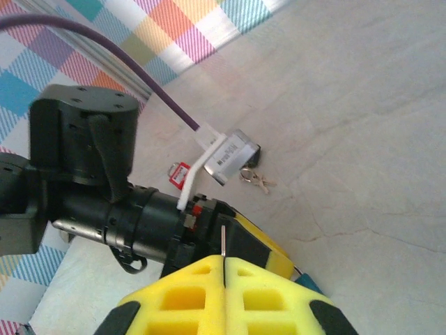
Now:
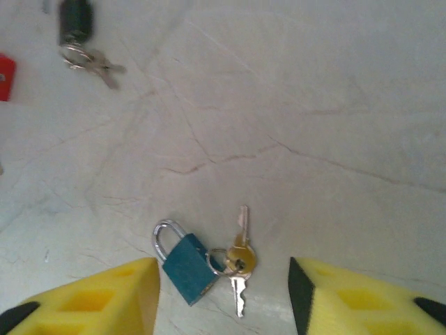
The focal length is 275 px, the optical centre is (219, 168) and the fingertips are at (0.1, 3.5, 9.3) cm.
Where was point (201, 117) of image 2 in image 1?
[321, 212]
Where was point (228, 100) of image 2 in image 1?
[338, 204]
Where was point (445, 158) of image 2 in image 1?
out of view
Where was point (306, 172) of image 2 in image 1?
[382, 244]
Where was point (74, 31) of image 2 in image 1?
[251, 162]
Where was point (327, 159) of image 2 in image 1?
[395, 237]
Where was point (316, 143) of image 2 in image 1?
[388, 229]
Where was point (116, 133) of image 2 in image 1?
[263, 217]
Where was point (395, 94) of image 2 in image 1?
[432, 208]
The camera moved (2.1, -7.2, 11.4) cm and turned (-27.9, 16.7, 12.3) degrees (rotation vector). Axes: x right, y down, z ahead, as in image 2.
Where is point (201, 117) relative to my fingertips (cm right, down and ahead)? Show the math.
Same point in image 1: (321, 212)
Lens distortion: small
With the camera's turn undone = (321, 212) rotated by (27.9, -16.7, -12.3) degrees = (231, 61)
Disparity in y = 61 - 117 = -56 px
Pixels from centre = 61 - 168 = -107 px
Depth = (focal length · move down - pixels from centre · move ahead) / disparity = (275 · (-7.2) - (-107) · 11.4) / (-56) = (-1980 - (-1219.8)) / (-56) = -760.2 / (-56) = 13.6 cm
Right of the camera = (x - centre x) · depth / focal length = (201 - 219) · 13.6 / 275 = -0.9 cm
Down from the camera = (y - centre y) · depth / focal length = (117 - 168) · 13.6 / 275 = -2.5 cm
Offset = (right, down, depth) - fingertips = (-0.9, -2.5, 13.6) - (0.1, 3.5, 9.3) = (-1.0, -6.0, 4.3) cm
Would the fingertips close on that exact spot? no
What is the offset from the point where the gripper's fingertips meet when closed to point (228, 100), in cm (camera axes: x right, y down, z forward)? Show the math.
Same point in image 1: (338, 204)
Lens distortion: small
With the camera's turn undone = (338, 204) rotated by (27.9, -16.7, -12.3) degrees = (246, 50)
Disparity in y = 50 - 100 = -50 px
Pixels from centre = 50 - 168 = -118 px
Depth = (focal length · move down - pixels from centre · move ahead) / disparity = (275 · (-7.2) - (-118) · 11.4) / (-50) = (-1980 - (-1345.2)) / (-50) = -634.8 / (-50) = 12.7 cm
Right of the camera = (x - centre x) · depth / focal length = (228 - 219) · 12.7 / 275 = 0.4 cm
Down from the camera = (y - centre y) · depth / focal length = (100 - 168) · 12.7 / 275 = -3.1 cm
Offset = (right, down, depth) - fingertips = (0.4, -3.1, 12.7) - (0.1, 3.5, 9.3) = (0.3, -6.6, 3.4) cm
Would the fingertips close on that exact spot? no
